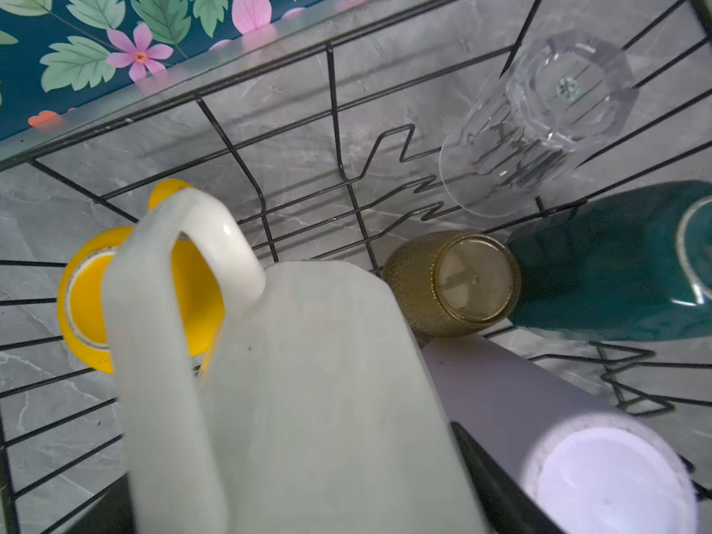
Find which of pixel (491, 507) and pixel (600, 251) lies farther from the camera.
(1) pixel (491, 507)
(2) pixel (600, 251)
(2)
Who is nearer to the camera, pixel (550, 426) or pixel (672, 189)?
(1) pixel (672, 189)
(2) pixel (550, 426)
(2)
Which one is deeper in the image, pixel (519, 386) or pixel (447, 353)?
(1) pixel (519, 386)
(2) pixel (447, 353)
(2)
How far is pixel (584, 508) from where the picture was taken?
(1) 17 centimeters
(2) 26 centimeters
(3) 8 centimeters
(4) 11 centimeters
(4)
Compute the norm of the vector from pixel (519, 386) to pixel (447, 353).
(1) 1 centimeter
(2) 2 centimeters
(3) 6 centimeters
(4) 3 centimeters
(3)
